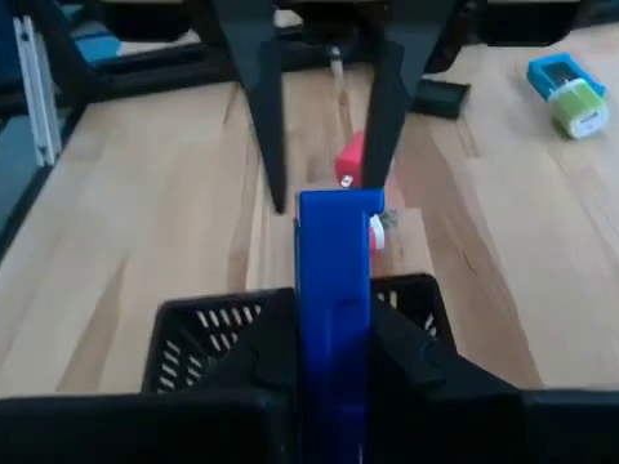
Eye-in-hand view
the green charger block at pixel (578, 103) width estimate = 4.3 centimetres
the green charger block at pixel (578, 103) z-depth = 31.5 centimetres
